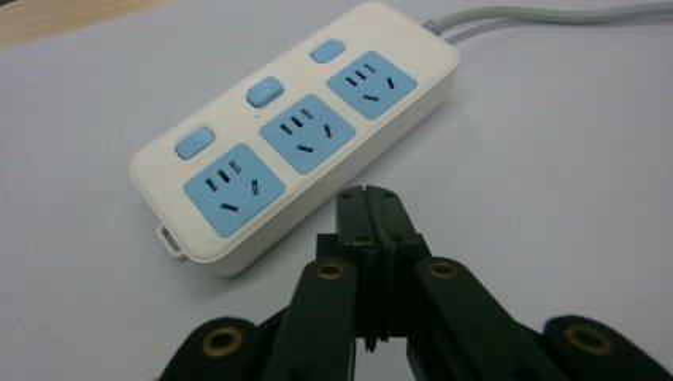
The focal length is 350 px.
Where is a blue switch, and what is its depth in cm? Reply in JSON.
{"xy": [196, 143], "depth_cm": 16.1}
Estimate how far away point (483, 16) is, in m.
0.22
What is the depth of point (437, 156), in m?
0.19
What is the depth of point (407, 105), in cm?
16.5
